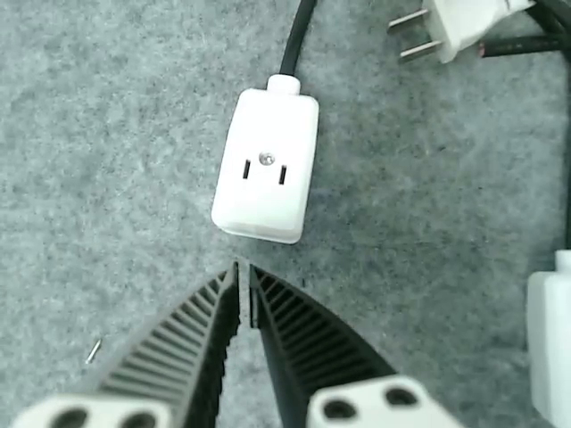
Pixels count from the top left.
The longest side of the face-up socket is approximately 5.8 cm.
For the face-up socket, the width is 3.0 cm.
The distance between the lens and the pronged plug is 13.7 cm.
